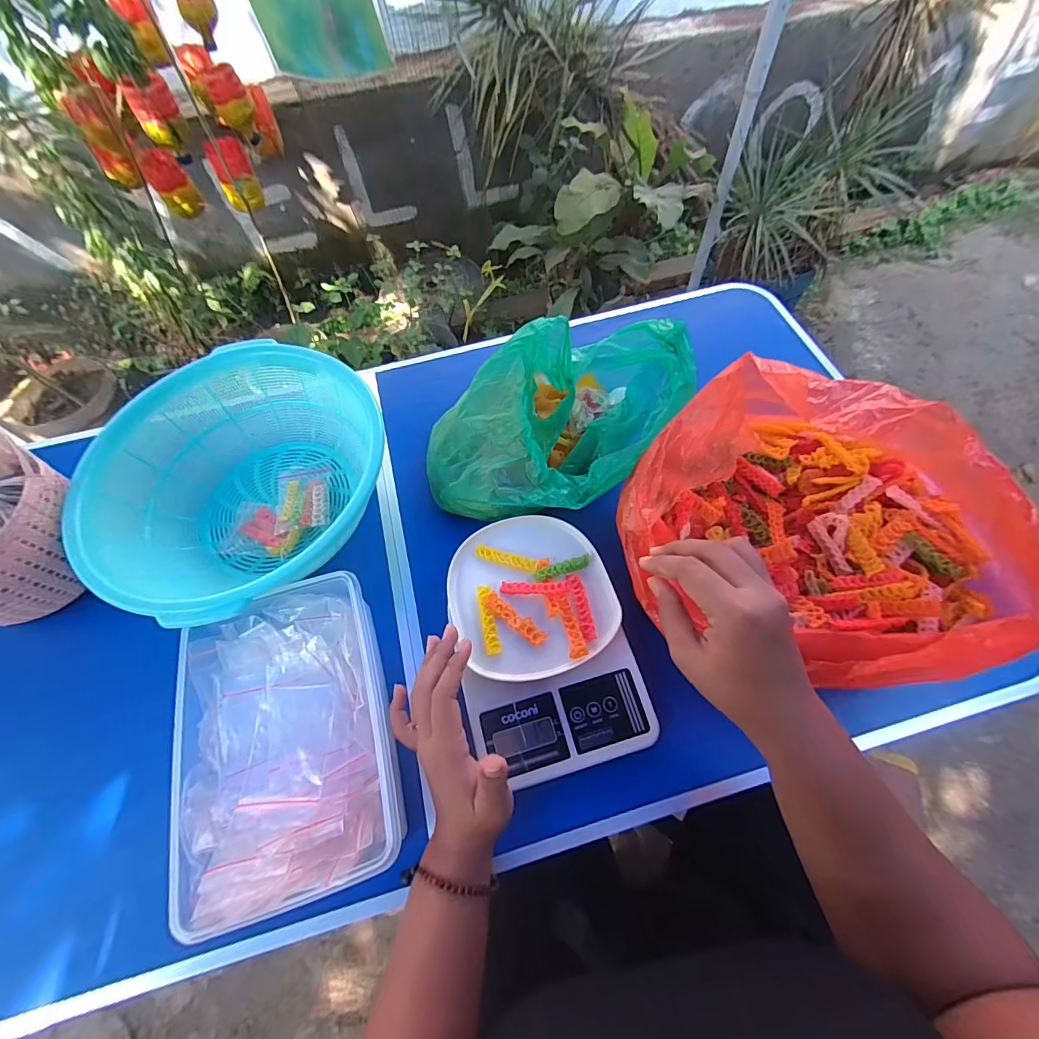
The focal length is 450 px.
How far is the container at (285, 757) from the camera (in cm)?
37.6
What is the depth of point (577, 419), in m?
0.403
